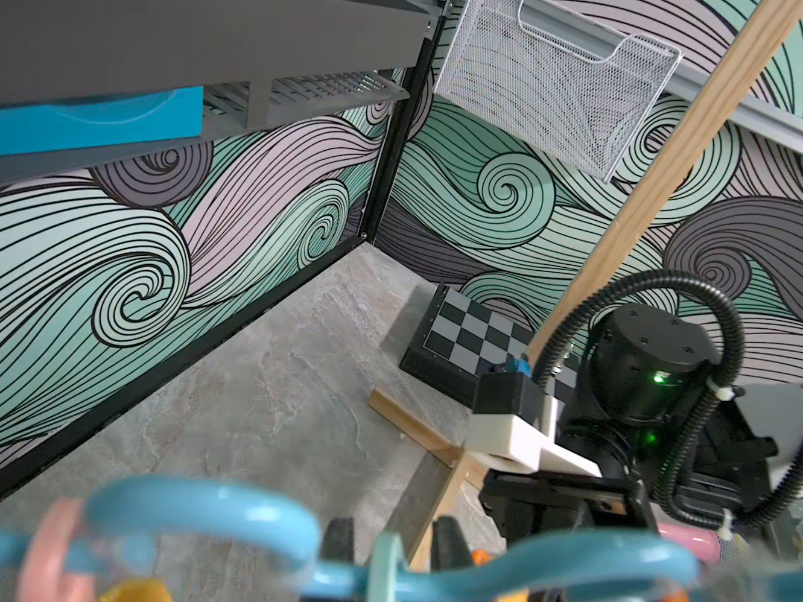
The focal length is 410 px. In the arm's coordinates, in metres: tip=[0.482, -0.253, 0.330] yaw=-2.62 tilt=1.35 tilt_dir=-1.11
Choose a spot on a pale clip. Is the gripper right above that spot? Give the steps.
Pale clip: pixel (391, 595)
Where the gripper would land: below the picture
Gap right in the picture ≈ -0.006 m
Gap up in the picture ≈ -0.018 m (as if seen from straight overhead; perspective puts the point's pixel above the landing spot)
Picture right, in the arm's axes = (cos(yaw), sin(yaw)) = (cos(-2.62), sin(-2.62)) = (-0.867, -0.498)
Picture up, in the arm's axes = (-sin(yaw), cos(yaw)) = (0.498, -0.867)
Move = gap right × picture right + gap up × picture up = -0.006 × (-0.867, -0.498) + (-0.018) × (0.498, -0.867) = (-0.004, 0.019) m
Target = tip + move = (0.482, -0.253) + (-0.004, 0.019) = (0.478, -0.234) m
Distance to move = √((-0.004)² + 0.019²) = 0.019 m
Lined up (within 0.02 m)? 0.019 < 0.02, so yes
